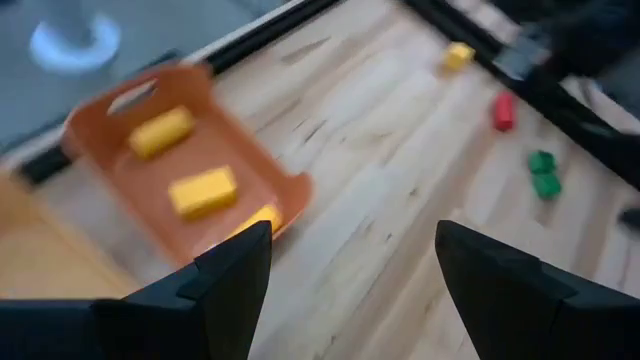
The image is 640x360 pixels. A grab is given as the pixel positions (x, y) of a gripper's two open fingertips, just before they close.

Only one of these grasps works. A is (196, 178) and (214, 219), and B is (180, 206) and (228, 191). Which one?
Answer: A

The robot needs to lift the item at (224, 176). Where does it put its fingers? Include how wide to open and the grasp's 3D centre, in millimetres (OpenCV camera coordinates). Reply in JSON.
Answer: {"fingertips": [[198, 174], [217, 222]], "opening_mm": 60, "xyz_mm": [-125, 15, 350]}

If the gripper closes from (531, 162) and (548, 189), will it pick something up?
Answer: No

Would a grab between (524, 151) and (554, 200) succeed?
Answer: Yes

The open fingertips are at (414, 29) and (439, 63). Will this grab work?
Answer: No

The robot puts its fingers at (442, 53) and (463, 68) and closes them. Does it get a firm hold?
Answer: Yes

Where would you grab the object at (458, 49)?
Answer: [[440, 52], [465, 68]]

